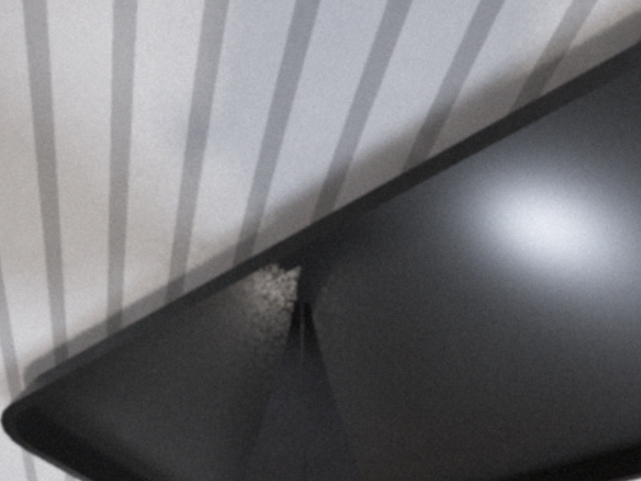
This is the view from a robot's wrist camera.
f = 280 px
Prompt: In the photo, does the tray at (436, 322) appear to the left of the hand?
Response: no

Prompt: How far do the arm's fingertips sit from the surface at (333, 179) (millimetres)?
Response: 41 millimetres

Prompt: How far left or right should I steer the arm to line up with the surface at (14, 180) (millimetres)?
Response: 75 millimetres to the left

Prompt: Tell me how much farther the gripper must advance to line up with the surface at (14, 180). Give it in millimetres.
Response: 11 millimetres

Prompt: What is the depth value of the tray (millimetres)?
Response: 89 millimetres

